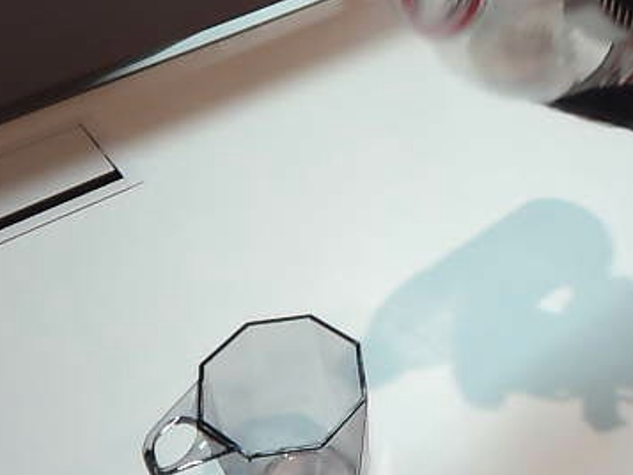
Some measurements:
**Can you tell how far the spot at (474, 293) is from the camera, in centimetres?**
It's 53 centimetres away.

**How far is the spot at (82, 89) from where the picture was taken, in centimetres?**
The camera is 77 centimetres from the spot at (82, 89).

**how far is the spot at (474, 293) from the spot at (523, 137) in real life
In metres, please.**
Looks like 0.18 metres.

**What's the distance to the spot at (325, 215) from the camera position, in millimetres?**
Its depth is about 607 millimetres.

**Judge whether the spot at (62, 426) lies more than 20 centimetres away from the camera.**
yes

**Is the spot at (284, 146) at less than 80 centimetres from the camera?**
yes

